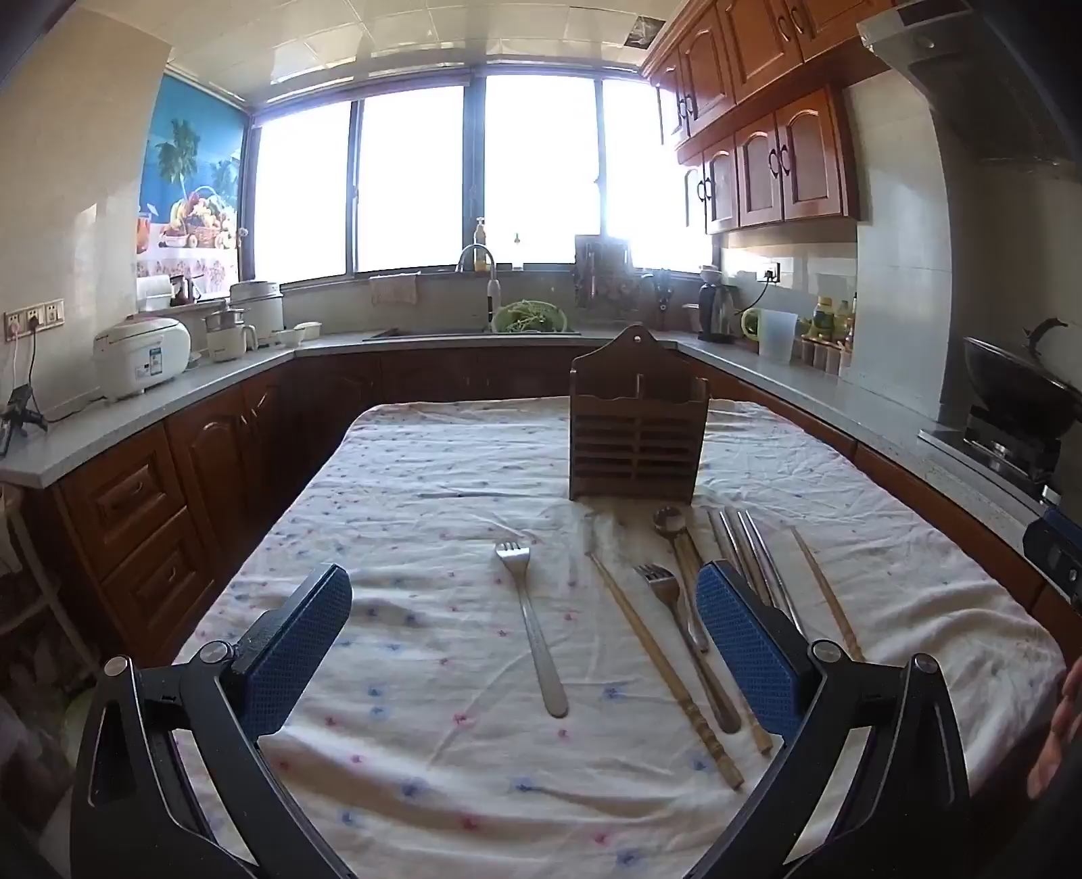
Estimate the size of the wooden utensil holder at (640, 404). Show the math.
Actual span ≈ 19.4 cm
Opposite edges: (636, 497), (641, 326)
Span in the image = sqrt((641 - 636)^2 + (497 - 326)^2) = 171 px
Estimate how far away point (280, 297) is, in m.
1.606
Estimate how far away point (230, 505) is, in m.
1.010
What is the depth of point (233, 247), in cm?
172.0
